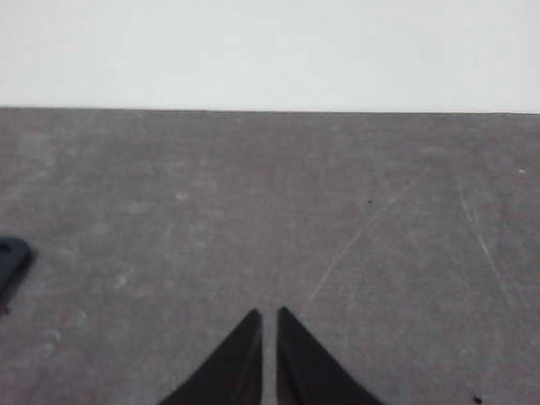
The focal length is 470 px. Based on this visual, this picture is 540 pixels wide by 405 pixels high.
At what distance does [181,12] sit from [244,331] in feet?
2.030

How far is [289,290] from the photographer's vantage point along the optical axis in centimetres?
34.6

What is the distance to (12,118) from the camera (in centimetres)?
64.2

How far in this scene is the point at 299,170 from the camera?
0.533 meters

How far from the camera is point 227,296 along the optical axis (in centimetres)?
33.7

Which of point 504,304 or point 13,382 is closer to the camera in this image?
point 13,382

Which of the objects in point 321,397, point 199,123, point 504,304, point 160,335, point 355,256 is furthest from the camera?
point 199,123

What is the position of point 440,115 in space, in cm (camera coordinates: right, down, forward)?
(26.0, -13.3, 73.3)

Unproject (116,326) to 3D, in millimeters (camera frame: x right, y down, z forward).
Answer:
(-100, 81, 308)

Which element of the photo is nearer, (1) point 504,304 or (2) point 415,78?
(1) point 504,304

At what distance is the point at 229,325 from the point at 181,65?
1.527 feet

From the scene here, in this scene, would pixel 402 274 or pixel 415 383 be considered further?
pixel 402 274

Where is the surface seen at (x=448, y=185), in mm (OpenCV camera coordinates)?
(192, -19, 514)

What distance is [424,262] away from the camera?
0.386 meters

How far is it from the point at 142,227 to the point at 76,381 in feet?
0.549

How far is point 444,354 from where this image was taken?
0.298 meters

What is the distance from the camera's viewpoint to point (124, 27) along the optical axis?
25.61 inches

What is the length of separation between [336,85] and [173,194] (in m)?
0.338

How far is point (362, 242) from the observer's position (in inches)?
16.07

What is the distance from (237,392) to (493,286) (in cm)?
33.0

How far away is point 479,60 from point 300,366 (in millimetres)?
705

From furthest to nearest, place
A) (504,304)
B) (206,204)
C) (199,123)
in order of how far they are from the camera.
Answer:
(199,123) → (206,204) → (504,304)

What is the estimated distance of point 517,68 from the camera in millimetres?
694
